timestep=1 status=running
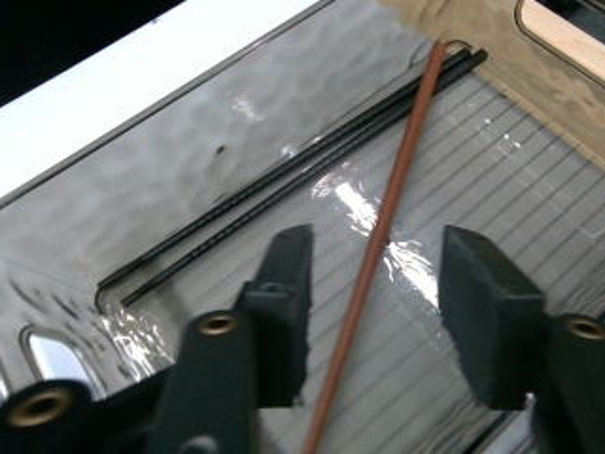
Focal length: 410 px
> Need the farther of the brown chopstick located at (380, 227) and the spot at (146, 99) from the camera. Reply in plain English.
The spot at (146, 99) is farther.
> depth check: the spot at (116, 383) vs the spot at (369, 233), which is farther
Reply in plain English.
It would be the spot at (369, 233).
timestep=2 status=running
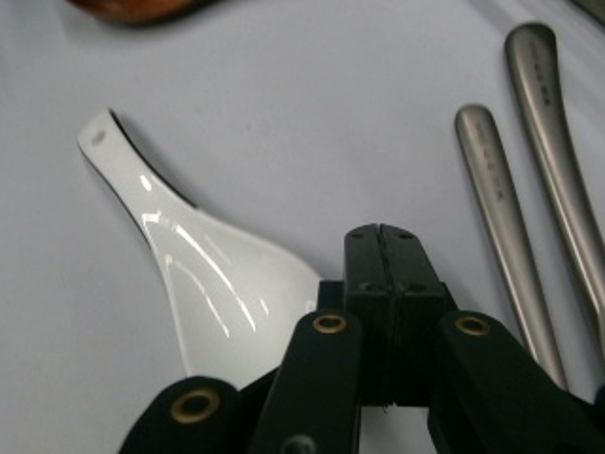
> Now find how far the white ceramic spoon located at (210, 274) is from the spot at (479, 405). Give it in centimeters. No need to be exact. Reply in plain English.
Looks like 7 cm.
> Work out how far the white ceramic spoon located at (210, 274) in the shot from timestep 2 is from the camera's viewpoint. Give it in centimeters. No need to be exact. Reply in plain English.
Looks like 11 cm.
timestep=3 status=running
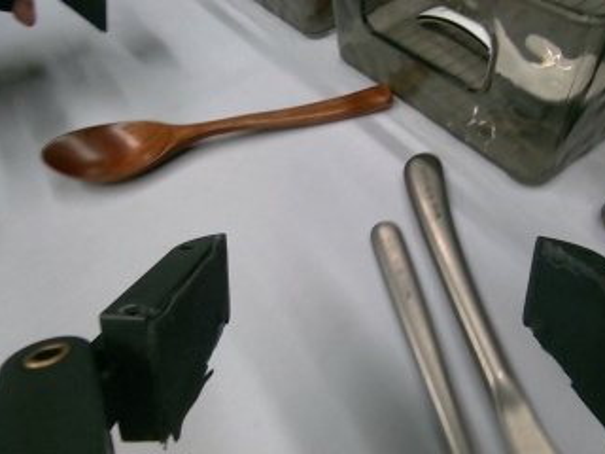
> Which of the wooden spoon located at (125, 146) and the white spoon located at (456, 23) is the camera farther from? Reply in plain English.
Farther: the wooden spoon
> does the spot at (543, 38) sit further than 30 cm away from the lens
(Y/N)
N.
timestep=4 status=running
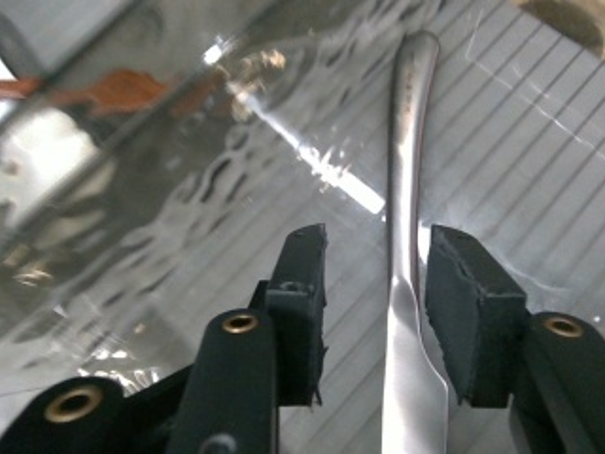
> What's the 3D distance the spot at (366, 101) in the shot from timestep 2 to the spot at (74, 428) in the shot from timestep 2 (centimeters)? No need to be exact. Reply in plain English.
It comes to 14 cm.
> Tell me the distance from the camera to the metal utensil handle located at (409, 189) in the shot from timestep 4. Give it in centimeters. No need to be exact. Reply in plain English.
The camera is 15 cm from the metal utensil handle located at (409, 189) in the shot from timestep 4.
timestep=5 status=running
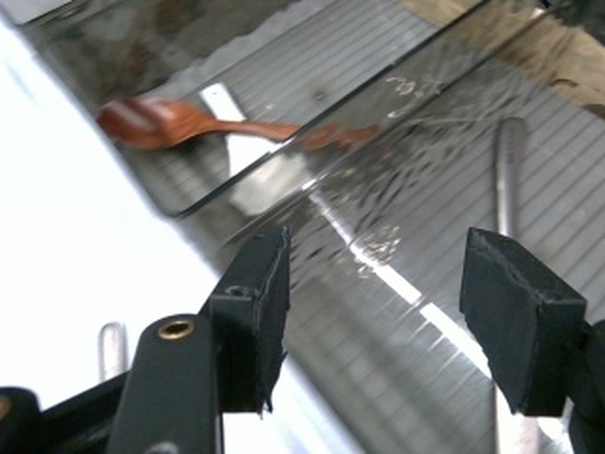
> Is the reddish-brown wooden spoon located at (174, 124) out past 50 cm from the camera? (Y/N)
N.
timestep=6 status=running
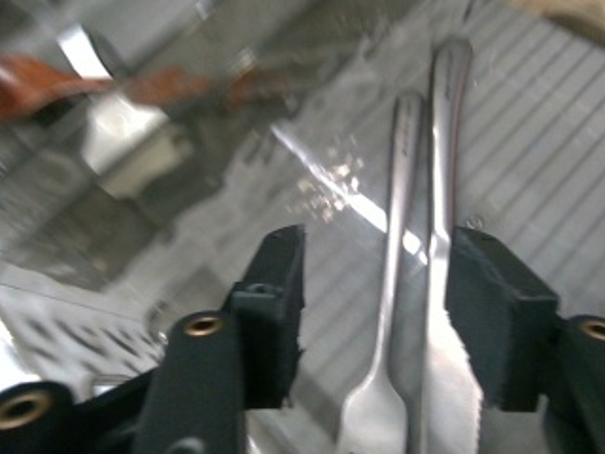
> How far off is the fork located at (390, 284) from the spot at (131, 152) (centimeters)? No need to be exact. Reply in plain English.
Just about 11 cm.
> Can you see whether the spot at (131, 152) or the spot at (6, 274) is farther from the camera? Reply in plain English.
Probably the spot at (131, 152).
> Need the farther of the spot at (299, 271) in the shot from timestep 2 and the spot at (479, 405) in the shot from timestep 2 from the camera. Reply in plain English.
The spot at (299, 271) in the shot from timestep 2 is further.
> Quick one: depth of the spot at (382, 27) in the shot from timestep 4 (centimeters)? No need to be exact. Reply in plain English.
16 cm, roughly.
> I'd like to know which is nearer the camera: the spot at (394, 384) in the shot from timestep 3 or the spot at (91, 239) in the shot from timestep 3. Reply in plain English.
That's the spot at (394, 384) in the shot from timestep 3.
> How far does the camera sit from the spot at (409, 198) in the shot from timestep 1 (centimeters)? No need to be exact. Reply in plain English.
About 21 cm from the camera.
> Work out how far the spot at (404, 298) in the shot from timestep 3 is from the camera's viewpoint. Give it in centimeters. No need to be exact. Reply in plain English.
It's roughly 15 cm from the lens.
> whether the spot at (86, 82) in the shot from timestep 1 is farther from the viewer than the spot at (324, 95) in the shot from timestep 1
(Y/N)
Y.
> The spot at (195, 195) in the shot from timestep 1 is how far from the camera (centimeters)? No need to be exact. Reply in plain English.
I'd estimate 21 cm.
